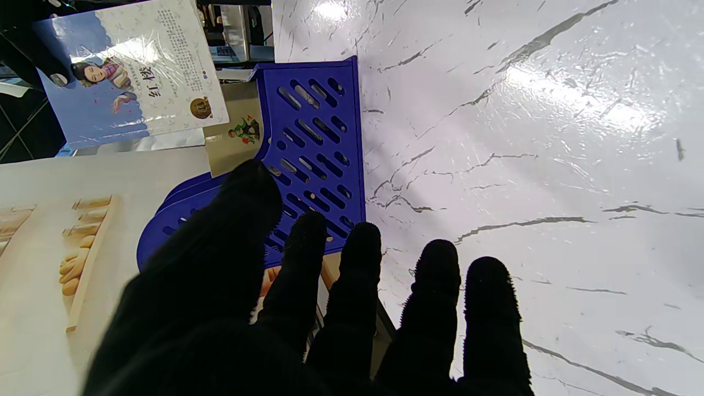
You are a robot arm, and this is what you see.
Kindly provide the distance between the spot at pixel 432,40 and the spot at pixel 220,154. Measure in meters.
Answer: 0.359
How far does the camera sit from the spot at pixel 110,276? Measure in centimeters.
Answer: 65.7
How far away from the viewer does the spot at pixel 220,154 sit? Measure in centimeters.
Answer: 48.2
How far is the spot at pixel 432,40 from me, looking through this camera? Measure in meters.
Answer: 0.252
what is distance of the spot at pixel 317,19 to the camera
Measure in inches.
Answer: 19.3
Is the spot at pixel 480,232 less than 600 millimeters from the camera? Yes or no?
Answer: yes
